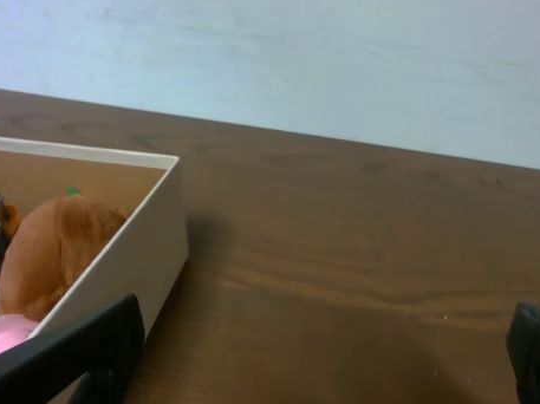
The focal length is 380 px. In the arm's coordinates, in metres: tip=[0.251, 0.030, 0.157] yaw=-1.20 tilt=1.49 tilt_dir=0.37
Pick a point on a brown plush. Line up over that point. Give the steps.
Brown plush: pixel (64, 232)
Where the gripper would land: below the image
Error right in the image ≈ -0.153 m
Error up in the image ≈ 0.121 m
Image right, in the arm's axes = (cos(yaw), sin(yaw)) = (cos(-1.20), sin(-1.20)) = (0.362, -0.932)
Image up, in the arm's axes = (-sin(yaw), cos(yaw)) = (0.932, 0.362)
Move = error right · image right + error up · image up = -0.153 · (0.362, -0.932) + 0.121 · (0.932, 0.362) = (0.057, 0.186) m
Goal = tip + move = (0.251, 0.030) + (0.057, 0.186) = (0.308, 0.216) m
Distance to move = √(0.057² + 0.186²) = 0.195 m
Already lined up (within 0.02 m)? 0.195 ≥ 0.02, so no
